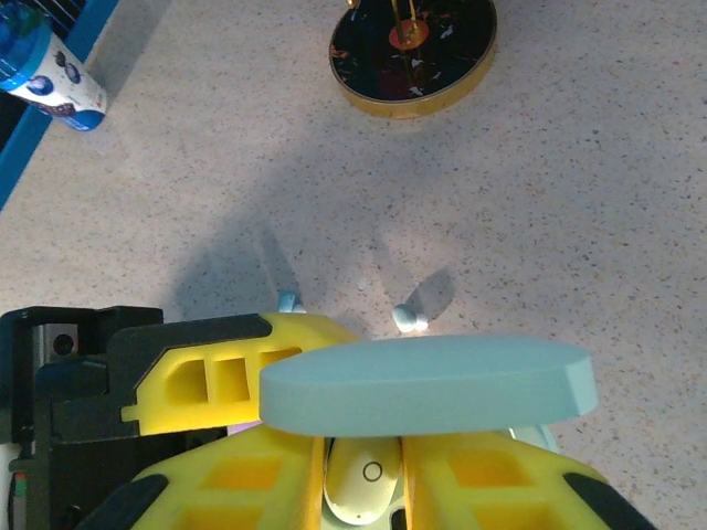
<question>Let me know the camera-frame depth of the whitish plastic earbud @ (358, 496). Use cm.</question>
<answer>8.9 centimetres</answer>
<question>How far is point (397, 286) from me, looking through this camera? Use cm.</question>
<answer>34.2 centimetres</answer>
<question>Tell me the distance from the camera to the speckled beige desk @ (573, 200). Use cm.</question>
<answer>32.6 centimetres</answer>
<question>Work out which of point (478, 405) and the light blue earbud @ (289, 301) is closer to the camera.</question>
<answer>point (478, 405)</answer>
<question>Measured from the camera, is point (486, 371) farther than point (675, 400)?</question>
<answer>nope</answer>
